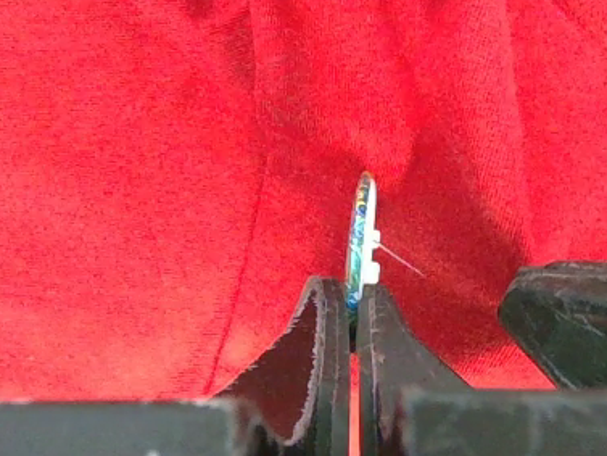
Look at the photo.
the depth at the shirt at pixel <58, 73>? A rough figure will do. -> 152 millimetres.
Which one is closer up, the brooch at pixel <363, 226> or the spot at pixel <76, 298>? -> The brooch at pixel <363, 226>.
What's the depth to the spot at pixel <210, 302>? A rough figure will do. -> 178 millimetres.
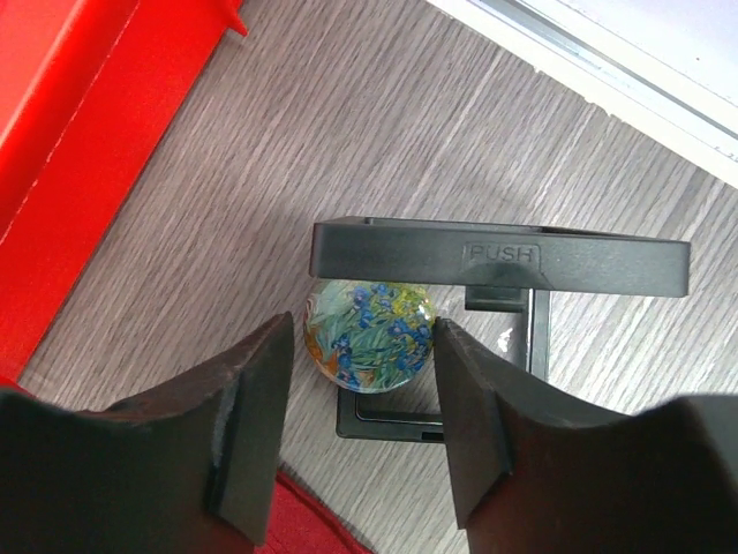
the depth at the spot at pixel <509, 344>? A rough figure will do. -> 158 millimetres.
Which one is closer up, the brooch at pixel <369, 335> or the black holder at pixel <507, 257>? -> The black holder.
What's the depth to the spot at pixel <24, 259>? A rough figure will do. -> 117 millimetres.
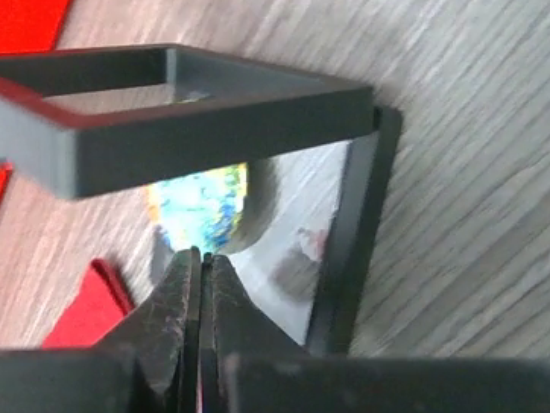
the depth at the brooch at pixel <202, 207>? A rough figure will do. -> 157 millimetres.
Which one is closer up, the little dark case at pixel <137, 116> or the table at pixel <517, 63>? -> The little dark case.
What's the depth to the spot at pixel <461, 164>? A rough figure will do. -> 124 millimetres.
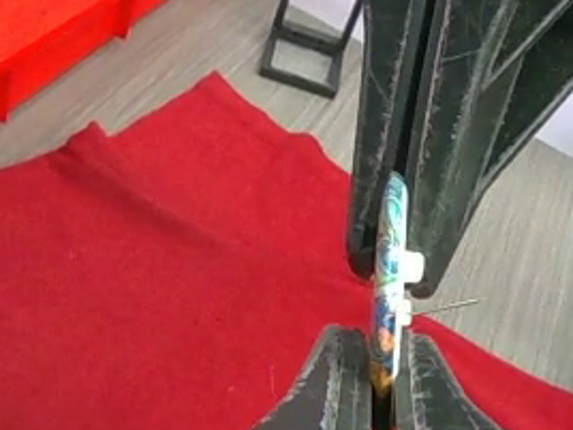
the depth at the brooch at pixel <392, 272>? A rough figure will do. -> 126 millimetres.
Which one is closer up, the spot at pixel <287, 403> or the spot at pixel <366, 287>? -> The spot at pixel <287, 403>.
What's the depth to the spot at pixel <541, 398>? A rough figure will do. -> 553 millimetres.
